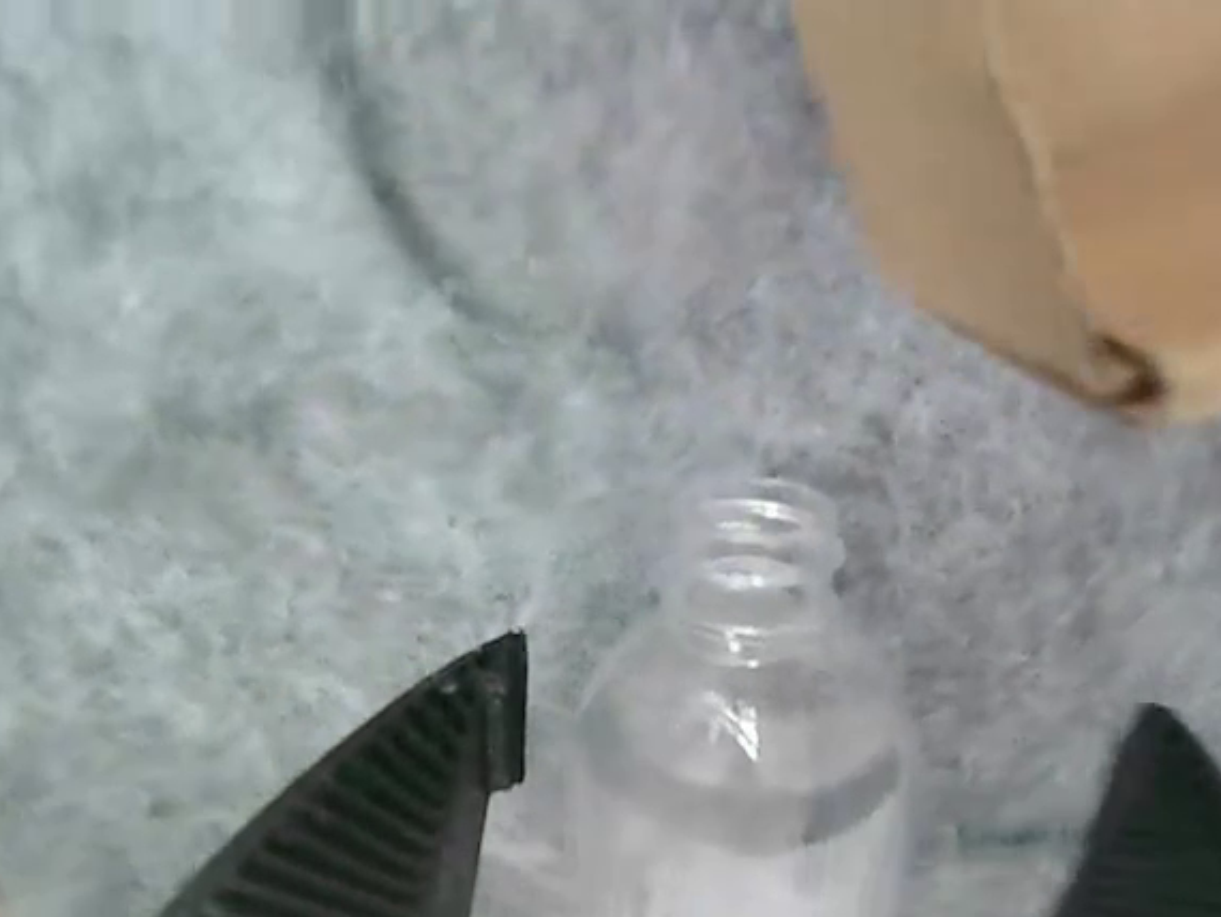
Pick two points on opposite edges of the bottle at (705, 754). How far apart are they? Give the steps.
Real size ~ 5.2 cm
Opposite edges: (575, 752), (909, 758)
Size in pixels = sqrt((909 - 575)**2 + (758 - 752)**2) = 334 px
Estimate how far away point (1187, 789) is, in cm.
10.0
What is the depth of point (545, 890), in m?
0.150
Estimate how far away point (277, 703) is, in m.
0.139
